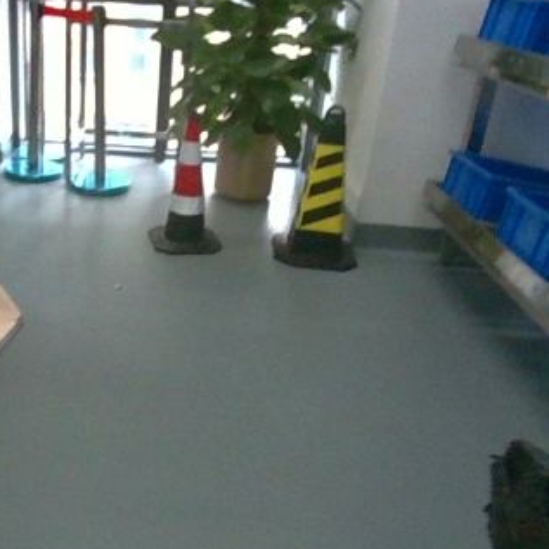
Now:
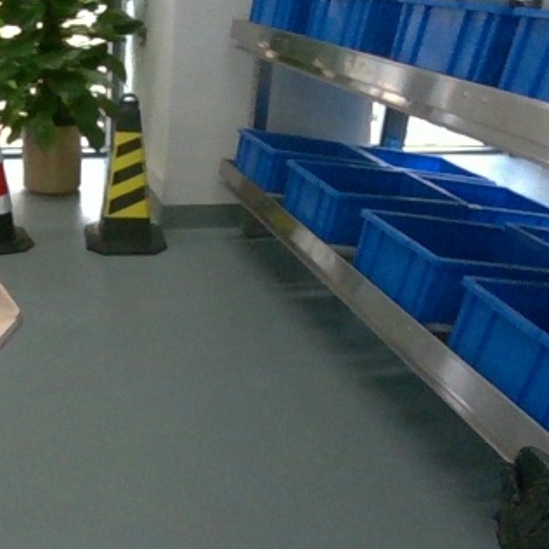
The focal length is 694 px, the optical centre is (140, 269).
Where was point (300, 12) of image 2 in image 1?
[543, 30]
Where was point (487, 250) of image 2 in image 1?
out of view
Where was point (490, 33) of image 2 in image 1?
out of view
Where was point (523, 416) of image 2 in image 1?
out of view
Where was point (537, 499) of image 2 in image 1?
on the gripper
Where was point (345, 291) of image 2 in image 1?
out of view
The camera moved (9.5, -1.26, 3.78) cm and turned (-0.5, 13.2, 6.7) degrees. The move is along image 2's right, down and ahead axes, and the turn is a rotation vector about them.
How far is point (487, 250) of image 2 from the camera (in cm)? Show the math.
Same point in image 1: out of view, so can't triangulate
Depth ≈ 192.7 cm
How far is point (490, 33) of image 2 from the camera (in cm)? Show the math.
Same point in image 1: out of view, so can't triangulate
Depth ≈ 139.5 cm
